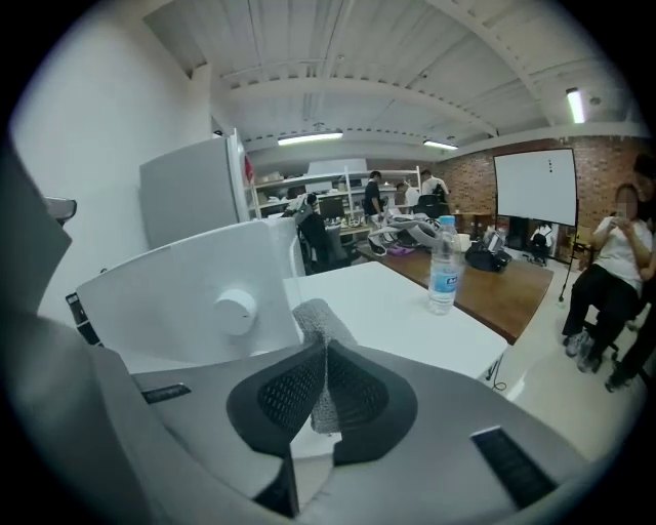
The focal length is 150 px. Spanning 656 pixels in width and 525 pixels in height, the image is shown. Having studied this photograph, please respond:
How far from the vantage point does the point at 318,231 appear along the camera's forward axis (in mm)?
2051

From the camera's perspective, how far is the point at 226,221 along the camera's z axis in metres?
0.826

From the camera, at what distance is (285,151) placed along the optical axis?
4.148m

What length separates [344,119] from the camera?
3.256m

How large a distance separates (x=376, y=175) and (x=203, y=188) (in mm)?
3619

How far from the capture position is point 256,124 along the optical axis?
2850 millimetres

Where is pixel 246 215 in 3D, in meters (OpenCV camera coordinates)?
(-0.474, -0.271, 0.839)

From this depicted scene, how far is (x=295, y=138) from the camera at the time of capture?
302.1 centimetres

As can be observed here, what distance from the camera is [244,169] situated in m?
0.802

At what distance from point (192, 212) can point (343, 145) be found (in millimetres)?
5306

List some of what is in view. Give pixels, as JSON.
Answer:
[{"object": "round knob", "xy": [234, 308]}, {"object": "bunched grey cloth", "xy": [317, 319]}]

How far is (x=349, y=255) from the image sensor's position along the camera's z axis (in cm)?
227.8

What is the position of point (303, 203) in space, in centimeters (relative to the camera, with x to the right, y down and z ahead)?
(-28.8, -72.9, 186.9)

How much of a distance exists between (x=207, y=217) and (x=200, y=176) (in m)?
0.257

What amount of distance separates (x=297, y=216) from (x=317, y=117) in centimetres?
323.2
